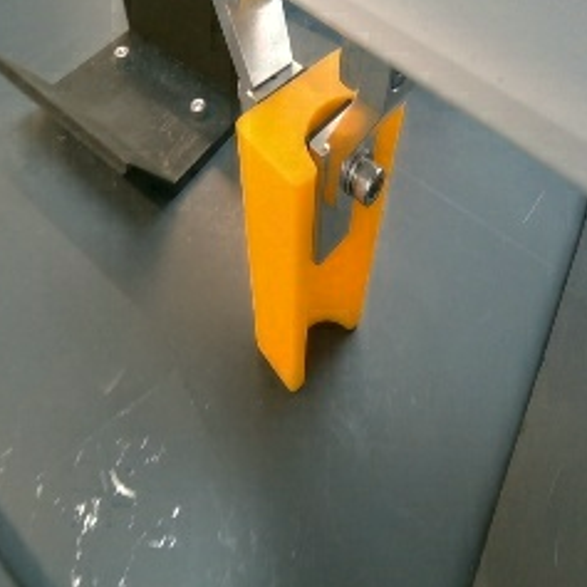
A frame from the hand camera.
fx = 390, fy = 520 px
[INFO] the spot at (320, 308) camera range: 18.8 centimeters
[INFO] the spot at (144, 570) depth (from camera): 15.0 centimeters
[INFO] the spot at (251, 125) range from camera: 12.8 centimeters
[INFO] camera depth of the spot at (583, 526): 13.8 centimeters
